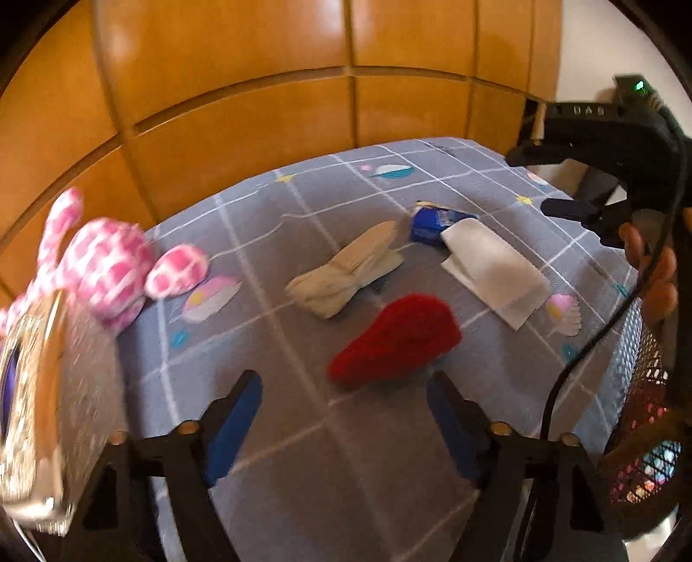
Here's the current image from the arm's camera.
Next: point [363, 170] or point [242, 419], which is closer to the camera? Answer in JSON. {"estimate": "point [242, 419]"}
Next: point [241, 513] or point [163, 112], which is closer to the camera? Answer in JSON. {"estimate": "point [241, 513]"}
Next: point [146, 174] or point [259, 329], which is closer to the camera? Answer in JSON. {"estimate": "point [259, 329]"}
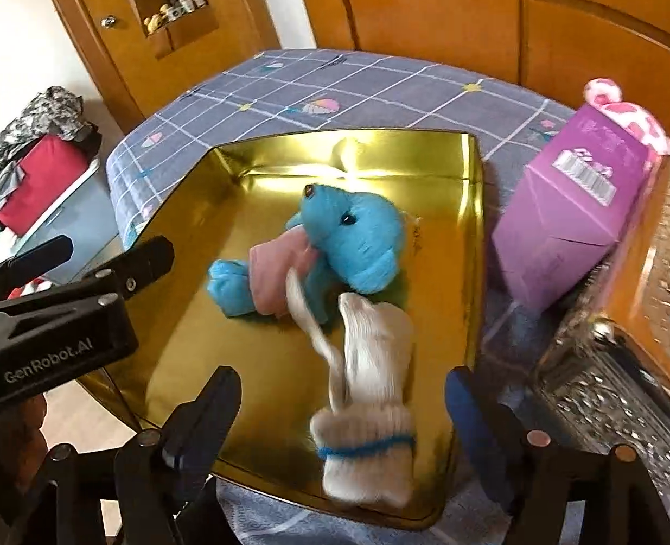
Next: point [394, 116] or point [570, 260], which is closer to the camera? Answer in JSON. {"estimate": "point [570, 260]"}
Next: point [497, 28] or point [298, 4], which is closer to the camera? Answer in JSON. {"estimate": "point [497, 28]"}
Next: point [515, 173] or point [112, 72], which is closer to the camera? Answer in JSON. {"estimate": "point [515, 173]"}
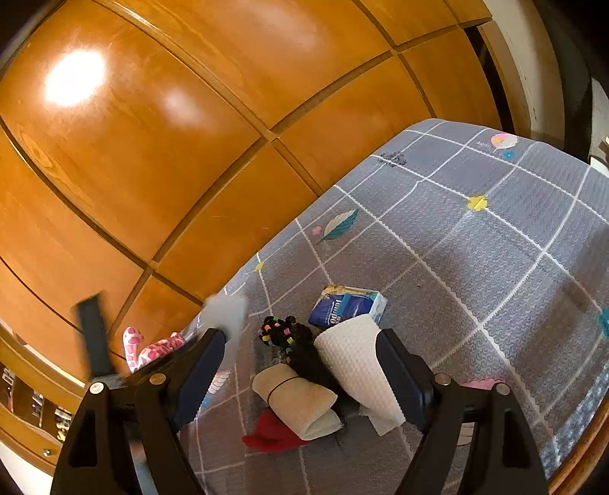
Next: point [206, 441] or point [428, 161], which is closer to the camera? Answer in JSON. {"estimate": "point [206, 441]"}
Next: point [367, 120] or point [397, 372], which is closer to the camera? Answer in JSON. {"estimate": "point [397, 372]"}
Next: point [270, 420] or point [112, 325], which is closer to the camera? Answer in JSON. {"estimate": "point [270, 420]"}
